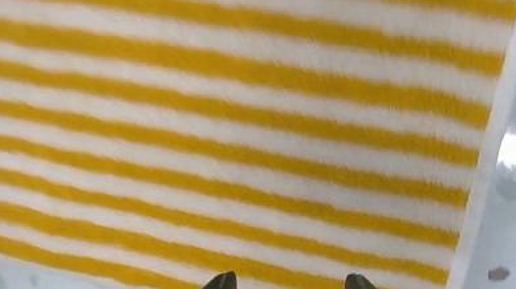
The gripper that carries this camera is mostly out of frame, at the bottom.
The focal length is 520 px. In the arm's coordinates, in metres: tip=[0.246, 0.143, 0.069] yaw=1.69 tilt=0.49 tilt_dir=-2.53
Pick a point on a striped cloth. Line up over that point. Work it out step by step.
Striped cloth: pixel (158, 93)
Spot straight below the gripper: (334, 192)
Gap right in the picture: about -0.073 m
Gap up in the picture: about 0.037 m
Picture right, in the arm's axes = (cos(yaw), sin(yaw)) = (cos(1.69), sin(1.69)) = (-0.119, 0.993)
Picture up, in the arm's axes = (-sin(yaw), cos(yaw)) = (-0.993, -0.119)
Move = gap right * picture right + gap up * picture up = -0.073 * (-0.119, 0.993) + 0.037 * (-0.993, -0.119) = (-0.028, -0.077) m
New position = tip + move = (0.246, 0.143) + (-0.028, -0.077) = (0.218, 0.066) m
Length of the move = sqrt((-0.028)^2 + (-0.077)^2) = 0.082 m
Already lined up (within 0.02 m)? 0.082 >= 0.02, so no
